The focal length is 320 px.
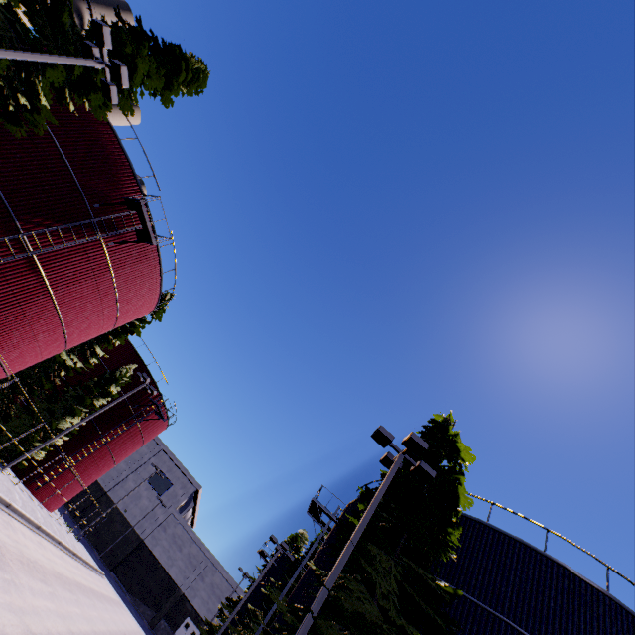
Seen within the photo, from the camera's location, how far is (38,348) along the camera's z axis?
1850cm

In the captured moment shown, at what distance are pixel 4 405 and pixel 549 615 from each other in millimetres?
32823

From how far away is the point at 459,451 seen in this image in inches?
531

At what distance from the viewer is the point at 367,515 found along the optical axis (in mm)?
9695

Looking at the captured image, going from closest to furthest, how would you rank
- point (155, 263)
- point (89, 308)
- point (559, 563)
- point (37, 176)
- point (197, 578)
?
point (559, 563) < point (37, 176) < point (89, 308) < point (155, 263) < point (197, 578)

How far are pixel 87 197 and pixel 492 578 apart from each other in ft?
82.3

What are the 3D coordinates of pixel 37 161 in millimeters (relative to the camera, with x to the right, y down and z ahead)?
(-13277, -7402, 15039)

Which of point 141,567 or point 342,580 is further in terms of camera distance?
point 141,567

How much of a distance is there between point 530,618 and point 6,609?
16.1 meters

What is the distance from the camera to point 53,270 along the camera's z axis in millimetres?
16250

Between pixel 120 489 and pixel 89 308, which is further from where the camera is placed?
pixel 120 489

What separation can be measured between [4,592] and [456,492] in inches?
567

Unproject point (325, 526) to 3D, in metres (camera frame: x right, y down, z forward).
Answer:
(0.52, 12.98, 19.73)

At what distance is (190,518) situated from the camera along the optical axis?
230 ft

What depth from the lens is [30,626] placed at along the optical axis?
30.1 ft

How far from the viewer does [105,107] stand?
14883 millimetres

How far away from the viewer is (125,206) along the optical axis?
18.1 meters

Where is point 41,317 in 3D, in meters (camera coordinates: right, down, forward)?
(-14.81, 0.03, 17.02)

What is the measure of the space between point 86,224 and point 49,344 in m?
7.85

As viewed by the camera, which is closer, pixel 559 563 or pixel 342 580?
pixel 342 580

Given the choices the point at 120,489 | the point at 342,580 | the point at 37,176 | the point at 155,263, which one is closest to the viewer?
the point at 342,580

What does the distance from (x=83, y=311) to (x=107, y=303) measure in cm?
135

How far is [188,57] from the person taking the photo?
16938mm
